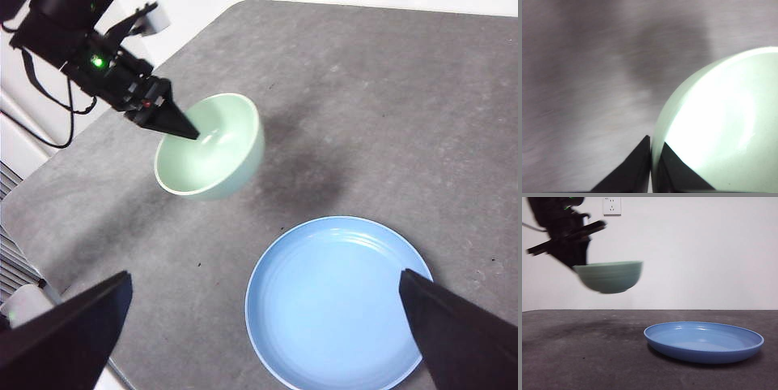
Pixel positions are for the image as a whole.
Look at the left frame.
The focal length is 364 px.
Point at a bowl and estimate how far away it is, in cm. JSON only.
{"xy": [212, 148], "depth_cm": 47.6}
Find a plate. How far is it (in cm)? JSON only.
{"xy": [336, 301], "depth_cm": 40.1}
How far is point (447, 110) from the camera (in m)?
0.529
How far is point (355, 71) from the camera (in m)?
0.648
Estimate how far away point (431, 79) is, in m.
0.578
